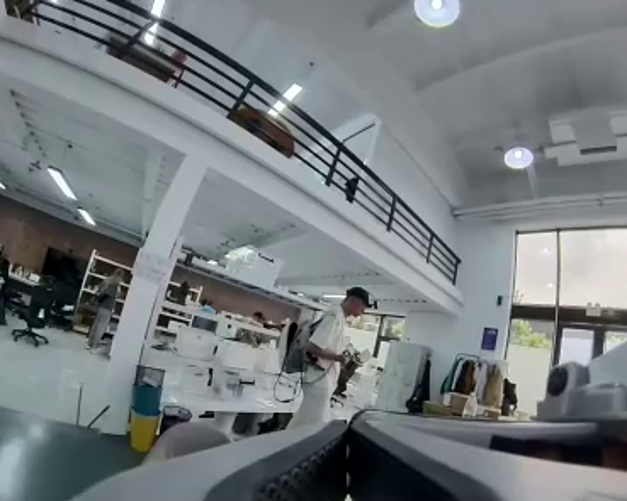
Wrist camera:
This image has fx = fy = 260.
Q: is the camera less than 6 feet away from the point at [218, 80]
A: No.
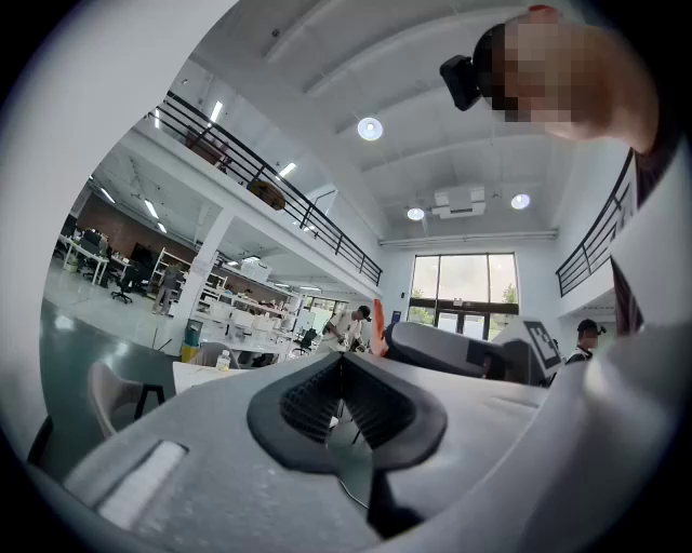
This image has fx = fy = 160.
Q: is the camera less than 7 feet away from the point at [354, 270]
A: No.
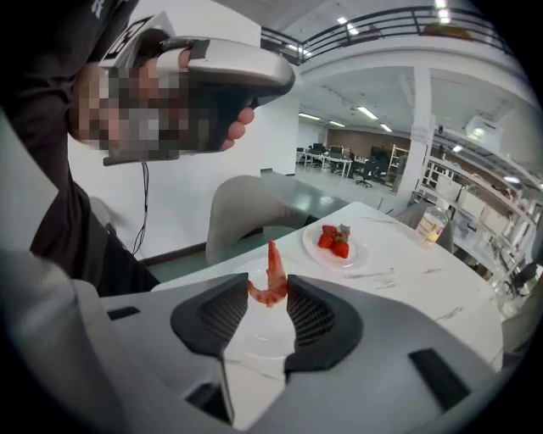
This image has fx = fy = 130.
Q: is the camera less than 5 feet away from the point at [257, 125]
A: Yes.
